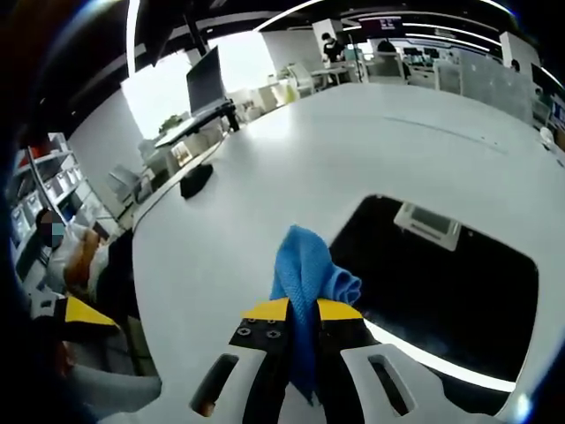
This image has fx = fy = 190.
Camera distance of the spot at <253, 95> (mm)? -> 3965 millimetres
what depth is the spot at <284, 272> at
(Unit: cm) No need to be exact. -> 12 centimetres
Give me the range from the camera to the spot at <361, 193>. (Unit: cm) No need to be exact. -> 20 centimetres
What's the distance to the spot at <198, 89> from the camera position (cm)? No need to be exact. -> 59 centimetres
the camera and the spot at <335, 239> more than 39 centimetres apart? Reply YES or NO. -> NO
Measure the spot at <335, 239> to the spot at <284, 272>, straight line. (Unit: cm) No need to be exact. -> 6 centimetres
